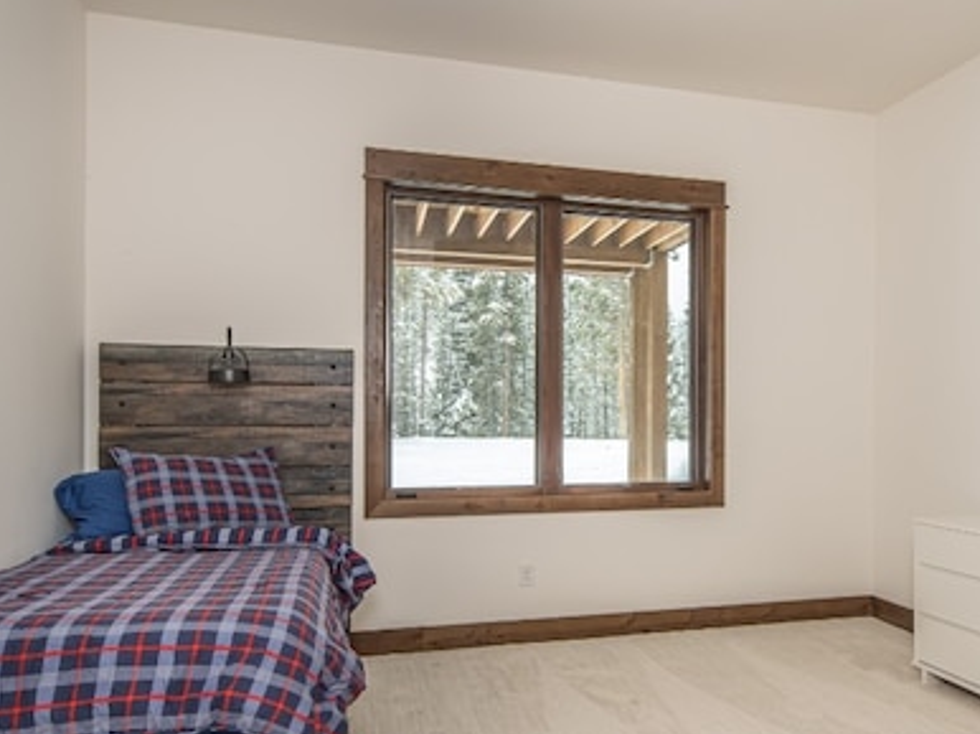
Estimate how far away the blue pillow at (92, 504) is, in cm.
324.4
